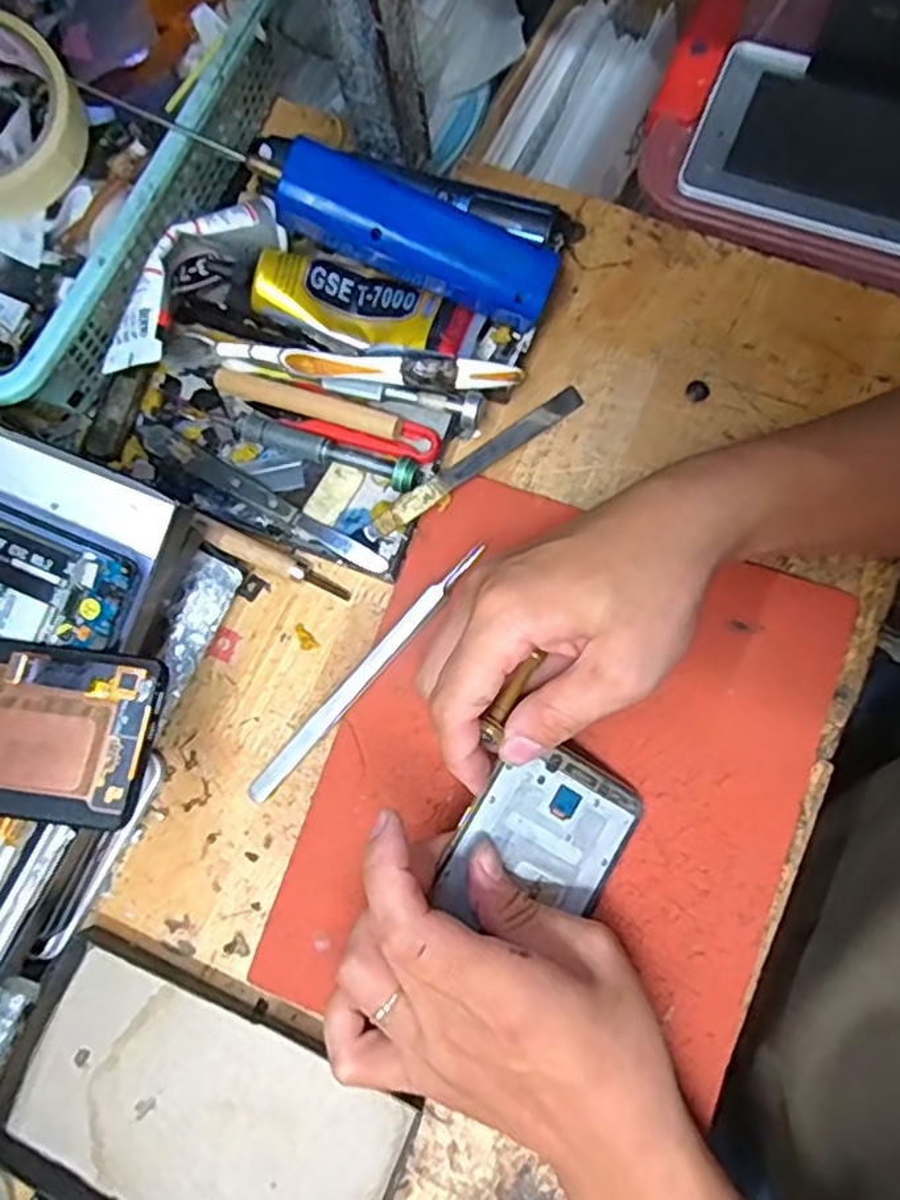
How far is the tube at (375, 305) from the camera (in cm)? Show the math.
Edge pixels: (252, 278), (461, 346)
Real span across the view ≈ 11.0 cm
Span in the image = √((461 − 252)² + (346 − 278)²) = 220 px
Focal length ≈ 750 px
Distance from the camera = focal length × real span ÷ span in the image = 750 × 11.0 ÷ 220 = 37.5 cm
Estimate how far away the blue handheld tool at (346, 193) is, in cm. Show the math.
Edge pixels: (78, 85), (552, 288)
Real span across the view ≈ 23.6 cm
Span in the image = √((552 − 78)² + (288 − 85)²) = 516 px
Distance from the camera = focal length × real span ÷ span in the image = 750 × 23.6 ÷ 516 = 34.3 cm
